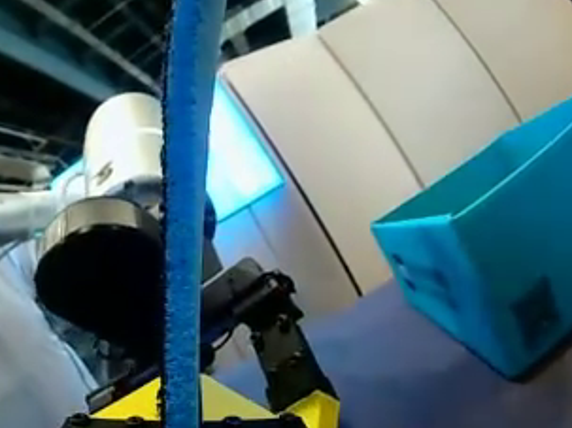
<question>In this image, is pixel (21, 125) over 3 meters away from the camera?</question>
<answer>Yes.</answer>
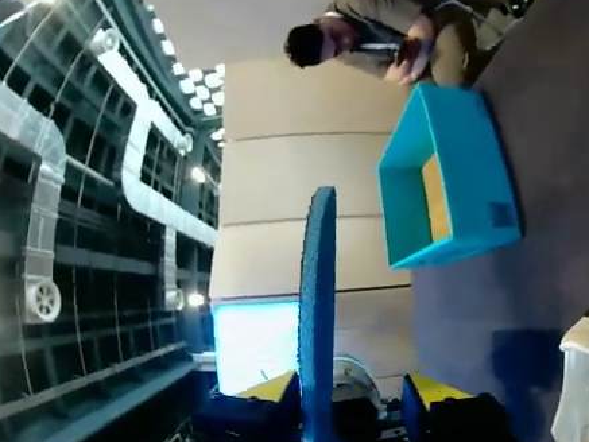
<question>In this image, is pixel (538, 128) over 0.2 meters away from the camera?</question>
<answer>Yes.</answer>
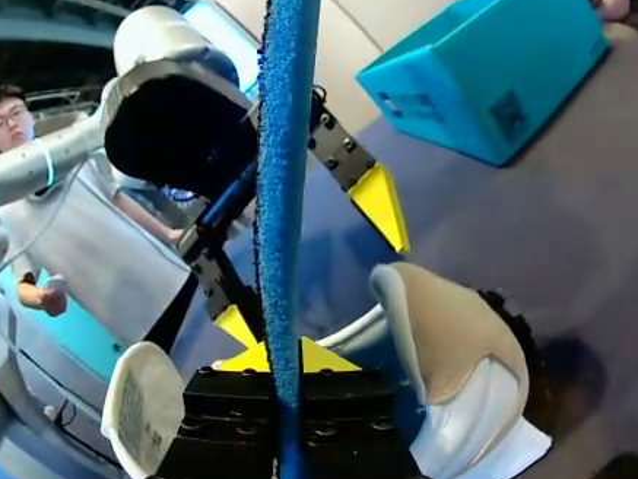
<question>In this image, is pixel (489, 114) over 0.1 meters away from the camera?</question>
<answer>Yes.</answer>
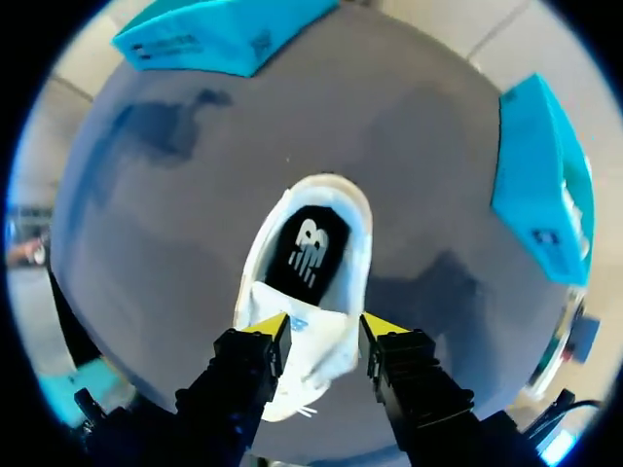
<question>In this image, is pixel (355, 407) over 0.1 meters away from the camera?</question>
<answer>Yes.</answer>
